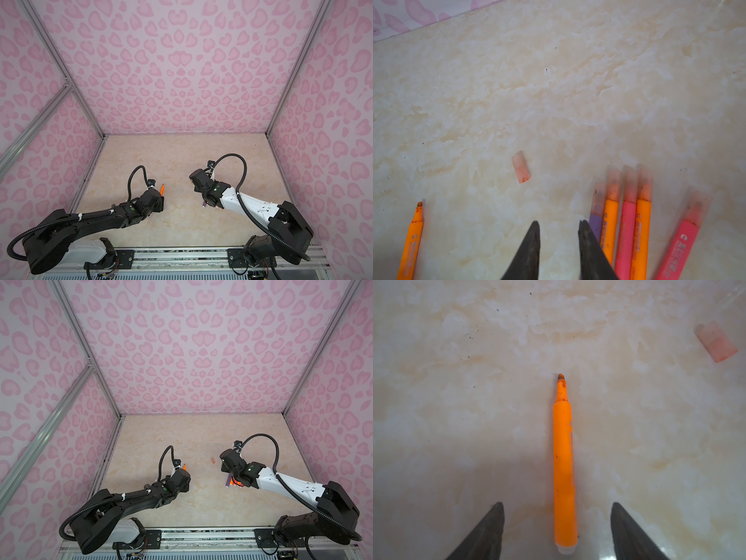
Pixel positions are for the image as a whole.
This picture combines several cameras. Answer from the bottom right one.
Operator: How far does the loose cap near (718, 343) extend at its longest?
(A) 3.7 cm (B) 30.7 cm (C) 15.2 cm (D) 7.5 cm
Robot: A
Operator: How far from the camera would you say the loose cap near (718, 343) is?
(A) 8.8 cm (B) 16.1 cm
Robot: B
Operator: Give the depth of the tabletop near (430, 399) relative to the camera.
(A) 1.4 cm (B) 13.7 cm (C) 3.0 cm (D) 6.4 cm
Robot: B
